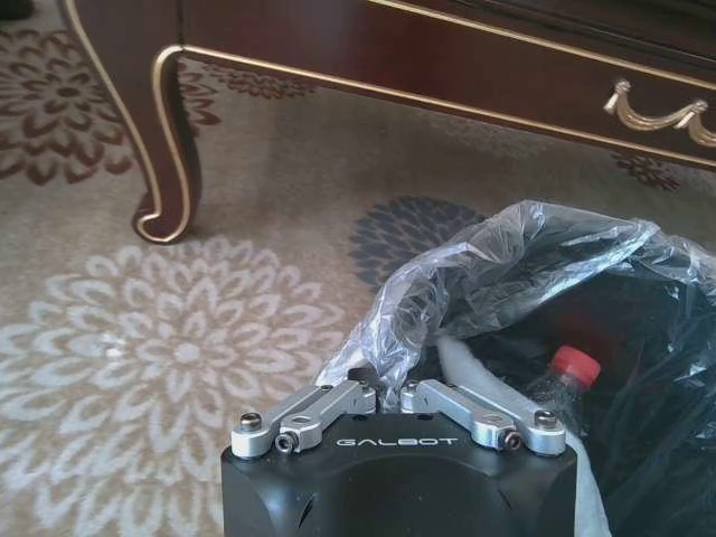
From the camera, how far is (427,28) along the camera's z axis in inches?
18.17

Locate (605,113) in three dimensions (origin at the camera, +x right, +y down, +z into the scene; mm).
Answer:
(305, -200, 542)

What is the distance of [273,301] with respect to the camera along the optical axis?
663mm

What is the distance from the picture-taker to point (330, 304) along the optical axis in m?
0.684

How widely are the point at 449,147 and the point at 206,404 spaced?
847mm

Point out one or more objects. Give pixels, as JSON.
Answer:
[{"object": "trash bin", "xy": [526, 281]}]

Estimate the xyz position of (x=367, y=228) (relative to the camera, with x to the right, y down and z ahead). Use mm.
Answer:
(14, -86, 823)

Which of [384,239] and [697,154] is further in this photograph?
[384,239]

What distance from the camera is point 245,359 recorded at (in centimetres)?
58.9

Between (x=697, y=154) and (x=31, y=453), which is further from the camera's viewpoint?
(x=697, y=154)

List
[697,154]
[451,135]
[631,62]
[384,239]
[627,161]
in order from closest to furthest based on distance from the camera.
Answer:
1. [631,62]
2. [697,154]
3. [384,239]
4. [451,135]
5. [627,161]

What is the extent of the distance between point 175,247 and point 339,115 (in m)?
0.578

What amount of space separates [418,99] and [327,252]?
318 millimetres

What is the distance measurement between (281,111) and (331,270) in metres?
0.497

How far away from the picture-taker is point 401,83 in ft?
1.663

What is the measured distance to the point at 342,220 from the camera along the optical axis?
0.821 meters

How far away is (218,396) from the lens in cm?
54.7

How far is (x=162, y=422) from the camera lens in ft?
1.675
